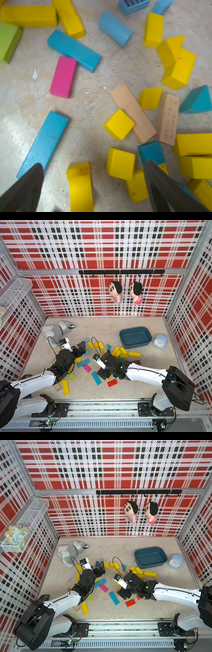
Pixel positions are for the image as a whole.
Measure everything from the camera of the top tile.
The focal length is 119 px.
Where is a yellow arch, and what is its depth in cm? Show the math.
Position in the image: (80, 183)
Opposite edges: (69, 188), (91, 186)
Size in the image = sqrt((91 - 69)^2 + (188 - 186)^2) = 22 px
Physical size: about 2.8 cm
Distance = focal length * physical size / size in the image = 119 * 2.8 / 22 = 15.1 cm
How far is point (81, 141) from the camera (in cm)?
18.3
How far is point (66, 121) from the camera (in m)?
0.175
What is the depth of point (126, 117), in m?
0.166
